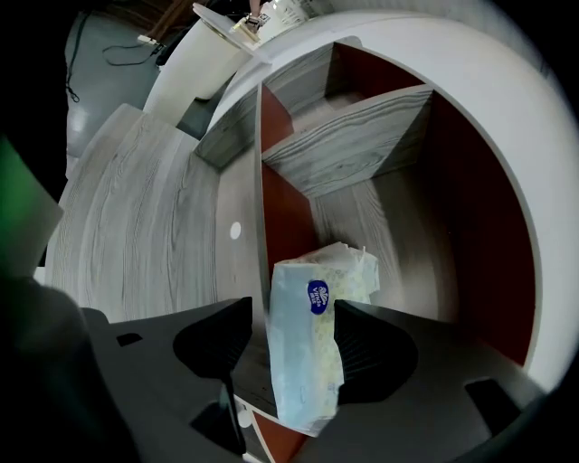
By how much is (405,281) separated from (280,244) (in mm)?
180

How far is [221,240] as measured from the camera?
0.402 m

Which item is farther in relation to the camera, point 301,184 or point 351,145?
point 301,184

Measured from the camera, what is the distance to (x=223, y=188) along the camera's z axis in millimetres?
451

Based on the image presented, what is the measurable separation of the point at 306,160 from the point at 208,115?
1.425 meters

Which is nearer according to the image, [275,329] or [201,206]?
[275,329]

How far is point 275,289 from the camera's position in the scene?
3.80 inches

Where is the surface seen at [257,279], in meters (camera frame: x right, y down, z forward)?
(-0.076, 0.115, 0.303)

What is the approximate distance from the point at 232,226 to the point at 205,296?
221 millimetres

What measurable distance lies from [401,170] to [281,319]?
26.2cm

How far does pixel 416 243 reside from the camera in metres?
0.151

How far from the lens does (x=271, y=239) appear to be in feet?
0.443

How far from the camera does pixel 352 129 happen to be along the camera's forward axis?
0.384 feet

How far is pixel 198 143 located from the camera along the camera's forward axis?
0.363 meters

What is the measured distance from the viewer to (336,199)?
230 mm

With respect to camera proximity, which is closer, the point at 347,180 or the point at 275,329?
the point at 275,329

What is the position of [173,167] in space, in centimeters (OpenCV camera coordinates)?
(-35.5, -19.2, 31.9)
